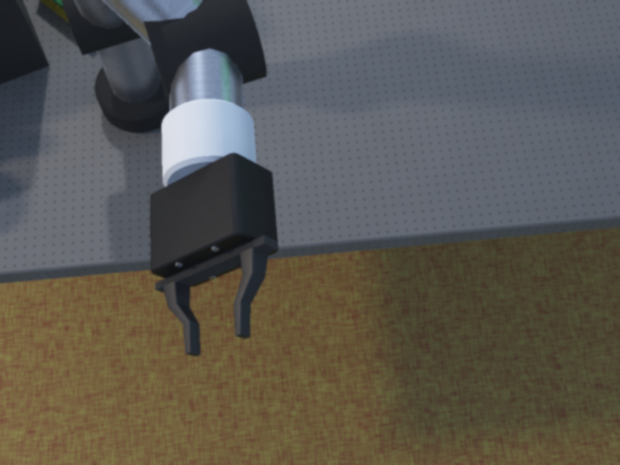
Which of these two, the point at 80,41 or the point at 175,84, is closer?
the point at 175,84

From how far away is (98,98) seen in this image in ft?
3.111

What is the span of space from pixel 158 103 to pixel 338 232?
245mm

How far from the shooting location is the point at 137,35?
0.830 meters

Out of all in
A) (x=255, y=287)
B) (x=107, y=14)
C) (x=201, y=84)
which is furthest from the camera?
(x=107, y=14)

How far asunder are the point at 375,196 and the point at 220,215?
0.391 m

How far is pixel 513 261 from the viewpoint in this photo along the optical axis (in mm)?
1772

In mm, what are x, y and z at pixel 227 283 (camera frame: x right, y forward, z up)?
(-170, 1763, -105)

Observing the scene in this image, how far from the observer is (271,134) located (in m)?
0.965

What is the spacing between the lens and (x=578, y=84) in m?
0.984

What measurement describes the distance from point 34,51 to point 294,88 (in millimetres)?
298

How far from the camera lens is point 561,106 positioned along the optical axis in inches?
38.31

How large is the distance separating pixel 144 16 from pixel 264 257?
0.697ft

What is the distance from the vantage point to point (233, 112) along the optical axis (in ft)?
1.997

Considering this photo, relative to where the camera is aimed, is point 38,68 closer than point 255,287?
No

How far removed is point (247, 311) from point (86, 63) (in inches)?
22.05

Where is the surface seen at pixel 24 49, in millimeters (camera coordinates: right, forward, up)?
(-321, 964, 205)

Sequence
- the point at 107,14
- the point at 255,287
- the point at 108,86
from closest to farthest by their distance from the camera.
the point at 255,287
the point at 107,14
the point at 108,86

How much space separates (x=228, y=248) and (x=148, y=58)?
396 mm

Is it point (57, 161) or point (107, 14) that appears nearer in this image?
point (107, 14)

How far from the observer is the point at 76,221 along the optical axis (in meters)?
0.926

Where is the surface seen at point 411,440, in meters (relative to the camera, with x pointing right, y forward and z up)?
(0.193, 1.633, -0.395)

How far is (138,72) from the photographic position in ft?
2.936
